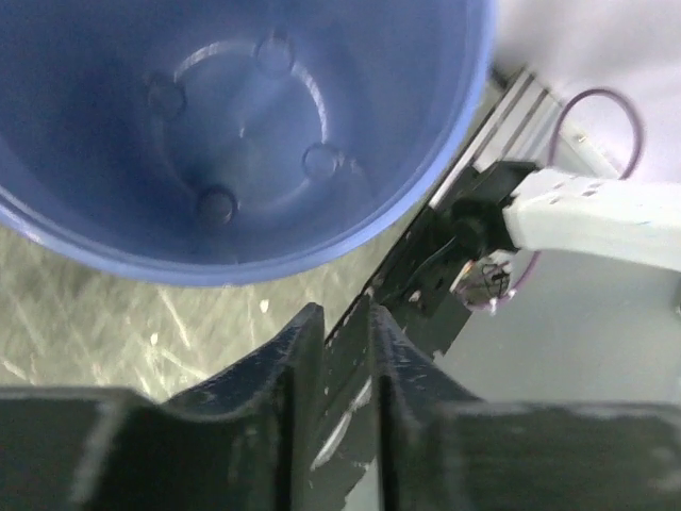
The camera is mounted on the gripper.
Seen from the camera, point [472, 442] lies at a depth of 1.2 inches.
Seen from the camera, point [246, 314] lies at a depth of 18.4 inches.
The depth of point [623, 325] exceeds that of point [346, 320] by 5.3 inches.
